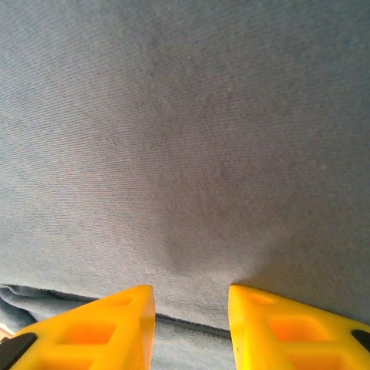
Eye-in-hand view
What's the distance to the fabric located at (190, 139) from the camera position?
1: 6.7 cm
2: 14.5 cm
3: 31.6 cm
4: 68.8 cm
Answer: 1
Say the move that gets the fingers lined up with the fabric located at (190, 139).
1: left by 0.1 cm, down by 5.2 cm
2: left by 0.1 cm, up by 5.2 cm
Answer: 2
